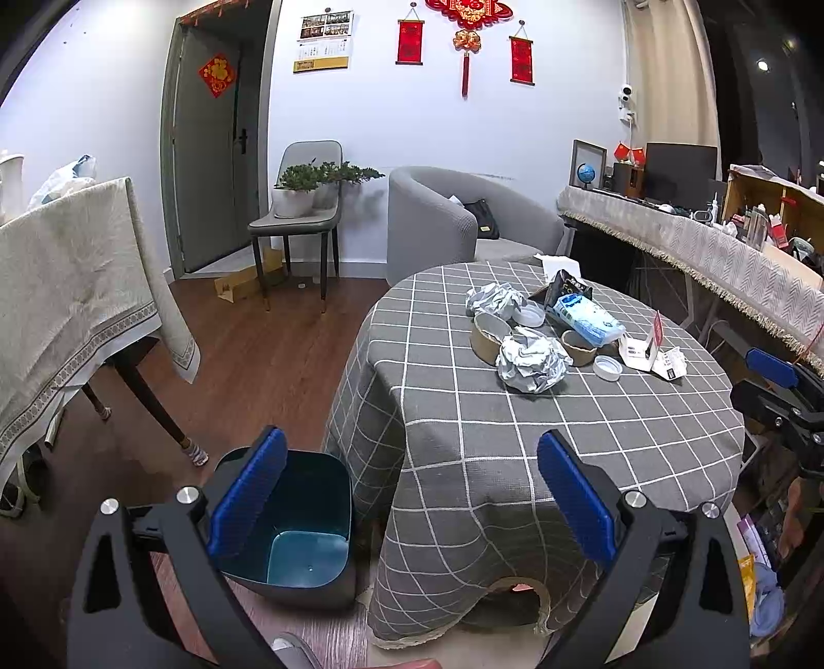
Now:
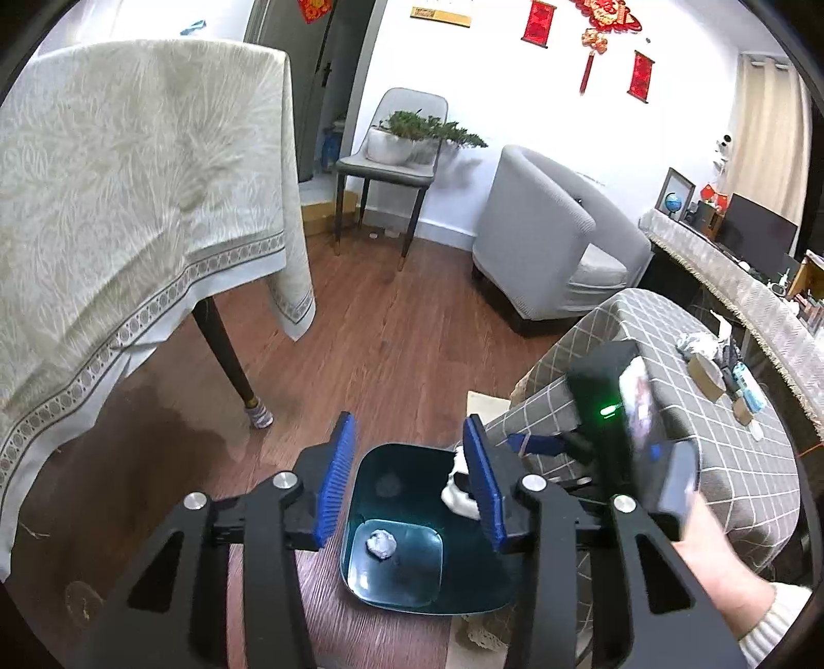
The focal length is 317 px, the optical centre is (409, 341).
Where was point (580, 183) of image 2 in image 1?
[483, 184]
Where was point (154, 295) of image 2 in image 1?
[73, 355]
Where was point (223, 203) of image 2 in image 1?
[106, 292]
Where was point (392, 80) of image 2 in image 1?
[291, 136]
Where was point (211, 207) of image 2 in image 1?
[99, 296]
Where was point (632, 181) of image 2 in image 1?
[538, 165]
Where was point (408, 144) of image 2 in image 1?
[305, 195]
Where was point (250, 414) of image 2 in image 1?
[187, 453]
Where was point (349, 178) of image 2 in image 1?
[268, 238]
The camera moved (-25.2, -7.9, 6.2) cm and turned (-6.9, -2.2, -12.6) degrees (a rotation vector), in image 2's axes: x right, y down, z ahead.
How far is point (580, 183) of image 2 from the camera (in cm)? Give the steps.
Same point in image 1: (483, 184)
Lens distortion: too large to triangulate
Estimated depth ≈ 131.6 cm
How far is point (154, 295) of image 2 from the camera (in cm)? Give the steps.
Same point in image 1: (73, 355)
Lens distortion: too large to triangulate
Estimated depth ≈ 21.7 cm
